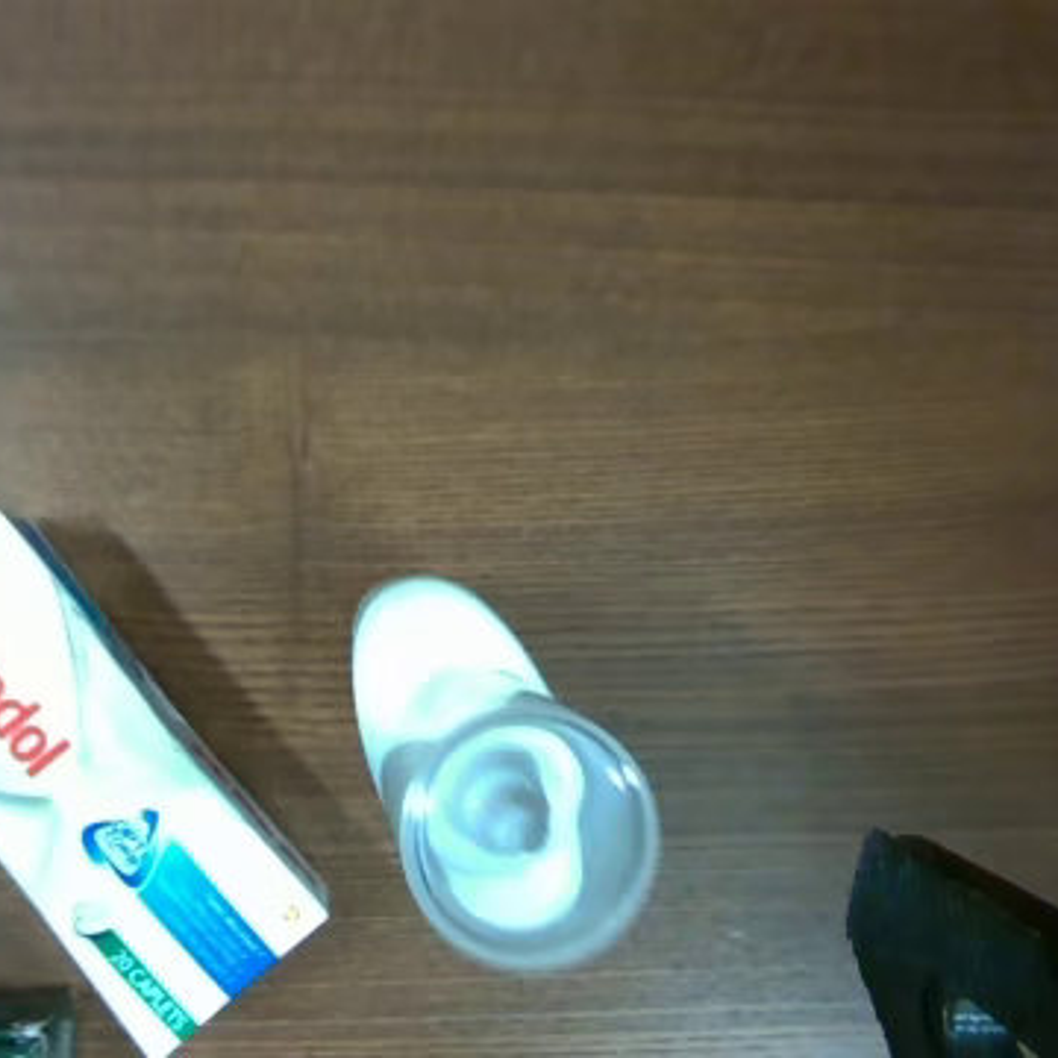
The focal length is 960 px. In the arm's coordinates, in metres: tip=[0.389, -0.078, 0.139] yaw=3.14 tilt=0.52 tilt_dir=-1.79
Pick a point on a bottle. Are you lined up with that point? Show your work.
Bottle: at (501, 809)
Going straight down, the gripper lands at: (405, 846)
Error right in the picture ~ 0.010 m
Error up in the picture ~ 0.004 m
Picture right, in the arm's axes = (cos(yaw), sin(yaw)) = (cos(3.14), sin(3.14)) = (-1.000, 0.002)
Picture up, in the arm's axes = (-sin(yaw), cos(yaw)) = (-0.002, -1.000)
Move = error right * picture right + error up * picture up = 0.010 * (-1.000, 0.002) + 0.004 * (-0.002, -1.000) = (-0.010, -0.004) m
Target = tip + move = (0.389, -0.078) + (-0.010, -0.004) = (0.379, -0.082) m
Length of the move = sqrt((-0.010)**2 + (-0.004)**2) = 0.011 m
Lined up (within 0.02 m)? 0.011 < 0.02, so yes
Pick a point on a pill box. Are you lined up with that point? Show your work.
Pill box: at (63, 780)
Going straight down, the gripper lands at: (405, 846)
Error right in the picture ~ -0.064 m
Error up in the picture ~ -0.012 m, after correcting for the viewing angle (in raw pixels, the point is above the landing spot)
Picture right, in the arm's axes = (cos(yaw), sin(yaw)) = (cos(3.14), sin(3.14)) = (-1.000, 0.002)
Picture up, in the arm's axes = (-sin(yaw), cos(yaw)) = (-0.002, -1.000)
Move = error right * picture right + error up * picture up = -0.064 * (-1.000, 0.002) + (-0.012) * (-0.002, -1.000) = (0.064, 0.012) m
Target = tip + move = (0.389, -0.078) + (0.064, 0.012) = (0.453, -0.066) m
Length of the move = sqrt(0.064**2 + 0.012**2) = 0.065 m
Lined up (within 0.02 m)? 0.065 >= 0.02, so no
